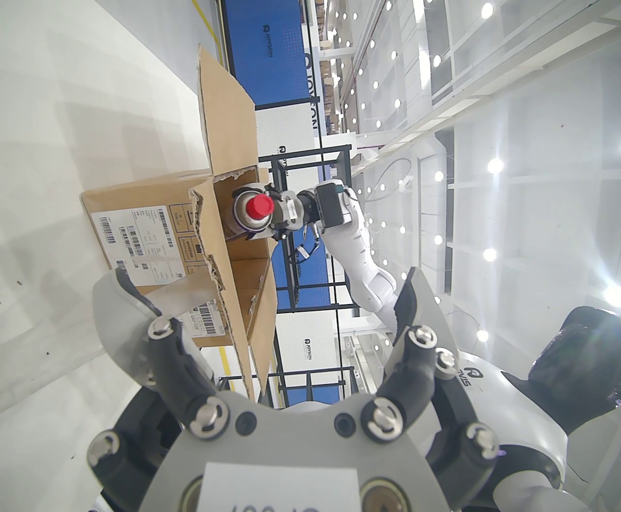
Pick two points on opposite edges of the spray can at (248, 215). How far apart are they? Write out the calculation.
Actual size ≈ 6.4 cm
Edges: (243, 192), (252, 233)
Size in the image = sqrt((252 - 243)^2 + (233 - 192)^2) = 42 px
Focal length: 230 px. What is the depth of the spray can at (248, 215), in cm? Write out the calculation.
Distance from the camera = focal length * actual size / size in the image = 230 * 6.4 / 42 = 35.0 cm
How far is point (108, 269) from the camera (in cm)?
28.7
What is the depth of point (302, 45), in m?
2.767
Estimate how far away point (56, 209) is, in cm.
22.5
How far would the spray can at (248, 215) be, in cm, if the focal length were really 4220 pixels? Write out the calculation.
Distance from the camera = focal length * actual size / size in the image = 4220 * 6.4 / 42 = 643.0 cm
